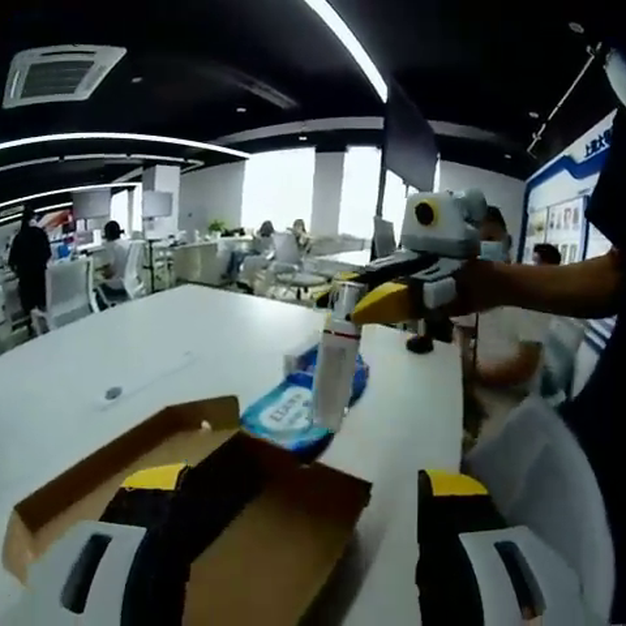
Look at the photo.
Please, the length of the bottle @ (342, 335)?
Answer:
118 millimetres
